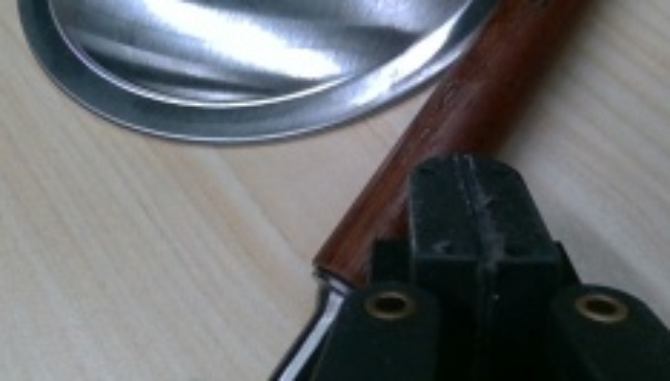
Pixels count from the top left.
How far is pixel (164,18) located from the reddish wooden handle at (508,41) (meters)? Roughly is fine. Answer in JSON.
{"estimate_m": 0.09}
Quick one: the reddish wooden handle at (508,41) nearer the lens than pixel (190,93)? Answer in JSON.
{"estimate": true}
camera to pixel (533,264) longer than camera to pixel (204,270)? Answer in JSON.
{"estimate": false}
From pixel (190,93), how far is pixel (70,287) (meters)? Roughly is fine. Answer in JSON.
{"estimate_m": 0.05}
